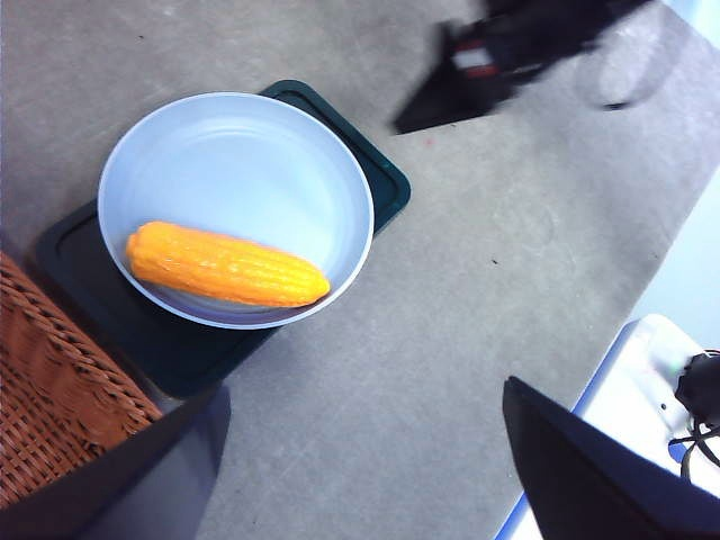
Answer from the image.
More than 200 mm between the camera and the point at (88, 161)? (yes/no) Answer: Yes
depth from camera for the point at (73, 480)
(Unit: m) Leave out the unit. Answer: 0.079
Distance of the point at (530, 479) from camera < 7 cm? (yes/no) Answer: No
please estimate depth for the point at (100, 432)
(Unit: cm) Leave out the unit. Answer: 31.3
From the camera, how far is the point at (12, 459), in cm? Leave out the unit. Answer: 31.1
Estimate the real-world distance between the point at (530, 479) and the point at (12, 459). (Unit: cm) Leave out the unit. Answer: 33.1
